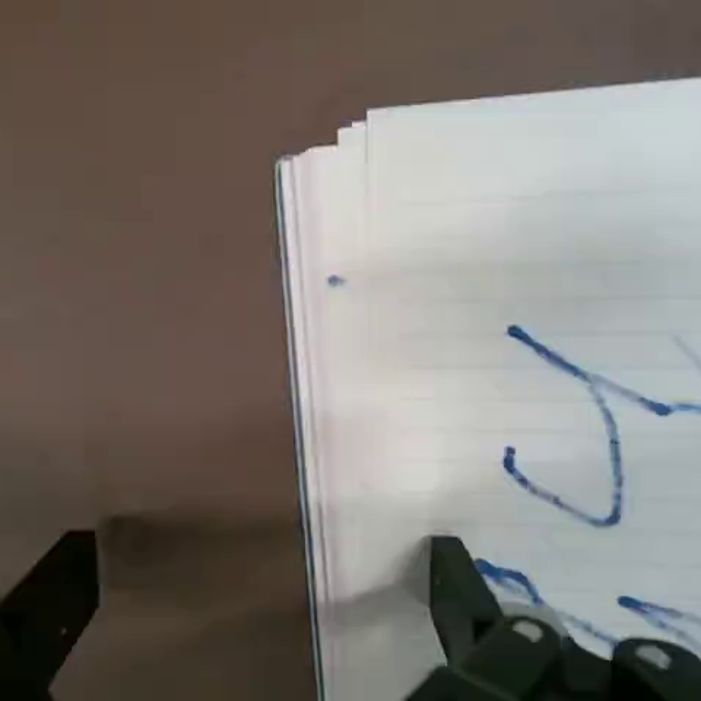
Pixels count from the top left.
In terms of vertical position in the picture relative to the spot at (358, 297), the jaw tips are further down.
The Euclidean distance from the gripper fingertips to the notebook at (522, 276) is 9.6cm.
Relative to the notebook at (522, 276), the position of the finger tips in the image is lower.
